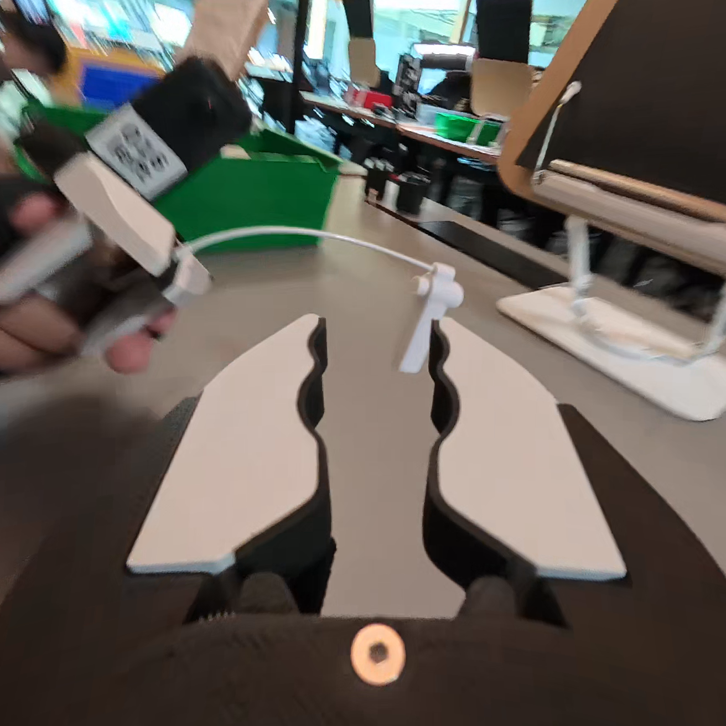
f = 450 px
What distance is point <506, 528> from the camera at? roughly 6.9 centimetres
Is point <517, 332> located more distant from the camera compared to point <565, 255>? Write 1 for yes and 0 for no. 0
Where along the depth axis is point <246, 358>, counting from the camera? roughly 10.8 centimetres
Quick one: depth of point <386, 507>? roughly 23.6 centimetres
